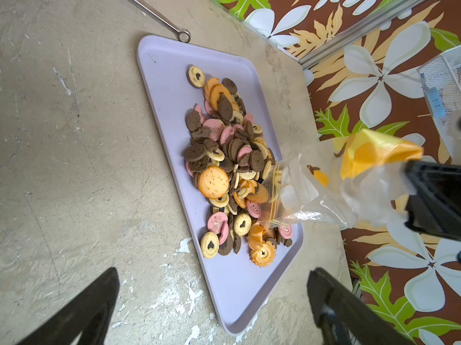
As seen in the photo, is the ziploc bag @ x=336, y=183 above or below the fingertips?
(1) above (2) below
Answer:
(1) above
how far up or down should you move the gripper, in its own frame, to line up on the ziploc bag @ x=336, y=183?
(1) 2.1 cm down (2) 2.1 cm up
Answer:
(1) 2.1 cm down
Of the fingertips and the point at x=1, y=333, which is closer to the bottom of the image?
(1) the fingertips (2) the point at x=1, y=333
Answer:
(2) the point at x=1, y=333
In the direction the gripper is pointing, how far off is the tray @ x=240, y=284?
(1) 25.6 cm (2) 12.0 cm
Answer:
(2) 12.0 cm
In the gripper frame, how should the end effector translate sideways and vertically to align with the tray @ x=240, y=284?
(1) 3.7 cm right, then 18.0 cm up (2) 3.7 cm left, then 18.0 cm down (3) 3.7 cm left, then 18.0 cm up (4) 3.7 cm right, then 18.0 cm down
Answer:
(4) 3.7 cm right, then 18.0 cm down
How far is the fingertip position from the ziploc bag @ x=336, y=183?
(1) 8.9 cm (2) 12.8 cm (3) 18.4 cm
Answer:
(3) 18.4 cm
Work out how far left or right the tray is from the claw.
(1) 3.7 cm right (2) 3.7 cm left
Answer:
(1) 3.7 cm right
